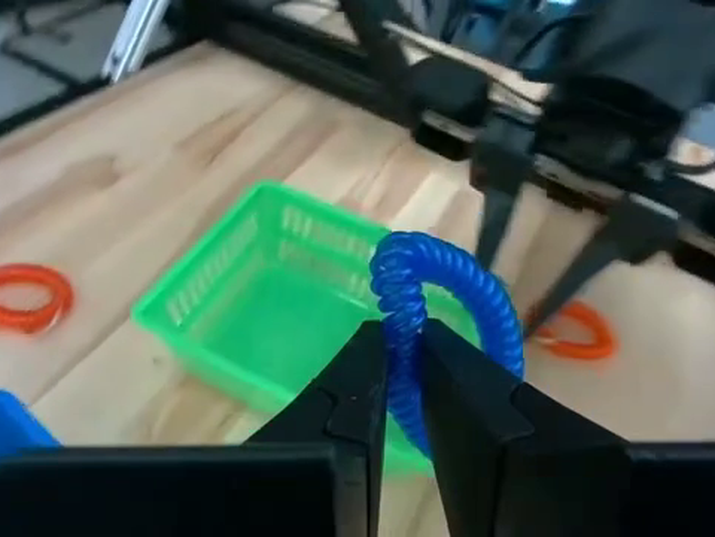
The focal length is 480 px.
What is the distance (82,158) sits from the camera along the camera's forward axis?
0.353 meters

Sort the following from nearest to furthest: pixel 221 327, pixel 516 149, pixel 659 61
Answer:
1. pixel 659 61
2. pixel 516 149
3. pixel 221 327

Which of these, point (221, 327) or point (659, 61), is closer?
point (659, 61)

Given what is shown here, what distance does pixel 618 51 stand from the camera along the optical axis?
6.66 inches

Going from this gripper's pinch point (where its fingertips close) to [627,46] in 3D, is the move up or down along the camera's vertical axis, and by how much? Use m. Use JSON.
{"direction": "up", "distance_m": 0.096}

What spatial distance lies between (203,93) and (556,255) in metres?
0.327

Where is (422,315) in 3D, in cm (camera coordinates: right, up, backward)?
(1.4, -1.0, -10.5)

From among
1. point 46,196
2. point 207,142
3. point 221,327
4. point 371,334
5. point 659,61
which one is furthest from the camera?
point 207,142

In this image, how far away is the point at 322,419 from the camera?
64 mm

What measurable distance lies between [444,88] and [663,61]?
0.094 m

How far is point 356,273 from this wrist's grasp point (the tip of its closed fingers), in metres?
0.186

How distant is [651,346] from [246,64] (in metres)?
0.420

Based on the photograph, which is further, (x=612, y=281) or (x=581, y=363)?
(x=612, y=281)

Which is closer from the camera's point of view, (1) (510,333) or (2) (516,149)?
(1) (510,333)

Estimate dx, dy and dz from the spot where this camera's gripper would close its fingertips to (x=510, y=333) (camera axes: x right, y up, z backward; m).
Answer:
(0.023, 0.003, -0.001)

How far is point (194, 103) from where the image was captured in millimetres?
416

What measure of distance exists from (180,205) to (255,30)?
241mm

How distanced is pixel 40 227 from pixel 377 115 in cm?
28.1

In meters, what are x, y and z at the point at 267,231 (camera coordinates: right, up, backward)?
(-0.054, 0.022, -0.291)

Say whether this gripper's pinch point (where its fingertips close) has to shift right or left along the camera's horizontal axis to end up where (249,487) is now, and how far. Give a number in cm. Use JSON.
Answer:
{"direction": "left", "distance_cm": 2.0}

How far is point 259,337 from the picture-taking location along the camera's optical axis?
27.9 centimetres

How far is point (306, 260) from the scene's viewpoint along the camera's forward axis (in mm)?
303

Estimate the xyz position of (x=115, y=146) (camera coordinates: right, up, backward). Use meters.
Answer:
(-0.182, 0.091, -0.366)

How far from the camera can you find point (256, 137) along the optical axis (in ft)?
1.304

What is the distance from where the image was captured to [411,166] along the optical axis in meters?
0.402

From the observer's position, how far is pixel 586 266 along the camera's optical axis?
0.214 m

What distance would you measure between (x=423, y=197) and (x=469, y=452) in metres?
0.318
